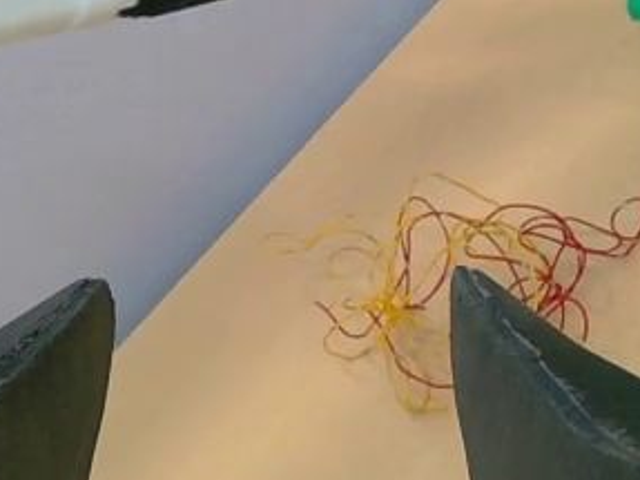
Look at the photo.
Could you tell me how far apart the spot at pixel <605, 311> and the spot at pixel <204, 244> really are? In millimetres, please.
391 mm
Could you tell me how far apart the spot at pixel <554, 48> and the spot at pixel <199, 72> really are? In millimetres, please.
274 mm
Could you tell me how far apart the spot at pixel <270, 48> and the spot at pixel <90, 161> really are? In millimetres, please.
171 mm
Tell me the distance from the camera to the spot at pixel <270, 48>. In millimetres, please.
709 mm
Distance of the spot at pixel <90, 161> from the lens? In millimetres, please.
663 mm
